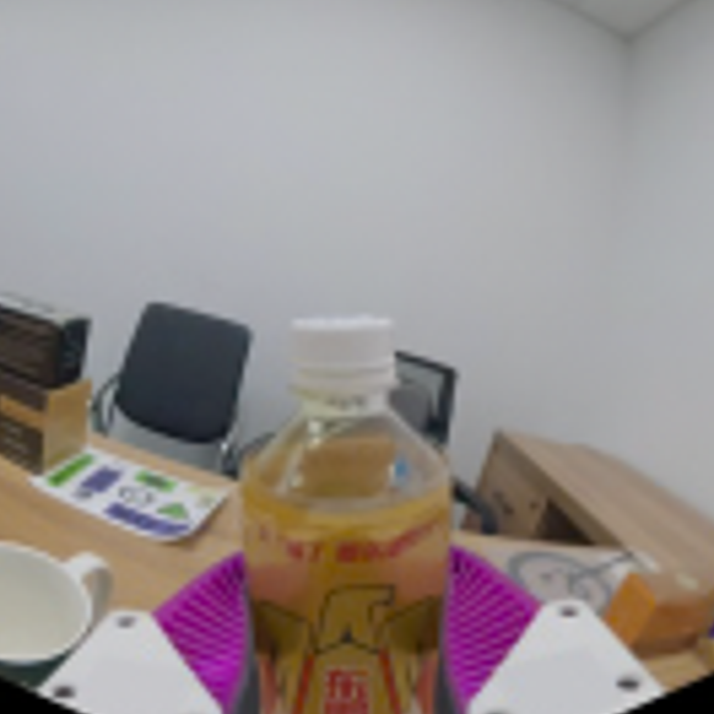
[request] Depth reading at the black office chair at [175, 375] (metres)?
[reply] Approx. 1.38 meters.
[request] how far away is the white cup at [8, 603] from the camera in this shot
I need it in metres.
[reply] Approx. 0.18 meters.
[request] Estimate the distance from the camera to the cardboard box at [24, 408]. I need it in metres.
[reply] Approx. 0.41 meters.
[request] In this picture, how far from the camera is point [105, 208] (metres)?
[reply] Approx. 1.46 meters.
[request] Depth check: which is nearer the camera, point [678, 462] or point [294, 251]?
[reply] Point [678, 462].
